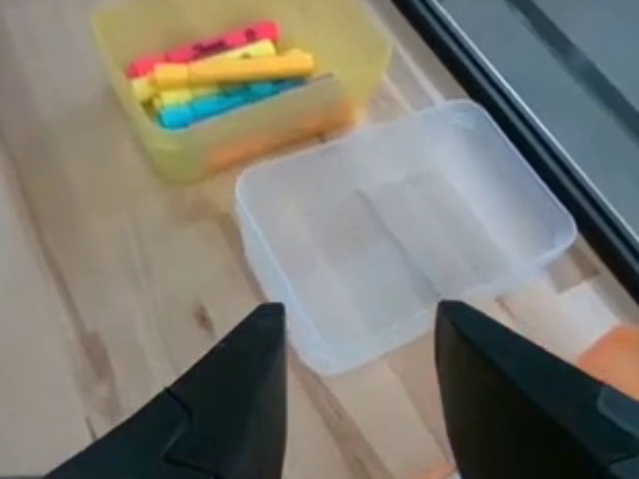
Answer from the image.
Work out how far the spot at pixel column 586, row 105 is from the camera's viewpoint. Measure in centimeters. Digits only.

184.0

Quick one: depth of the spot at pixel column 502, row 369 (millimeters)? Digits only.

85

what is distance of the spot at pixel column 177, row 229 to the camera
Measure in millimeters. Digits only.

449

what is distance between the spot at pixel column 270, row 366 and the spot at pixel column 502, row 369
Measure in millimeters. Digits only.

29

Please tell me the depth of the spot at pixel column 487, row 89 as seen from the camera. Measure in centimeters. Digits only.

54.3

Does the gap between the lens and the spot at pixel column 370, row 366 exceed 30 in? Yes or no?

no

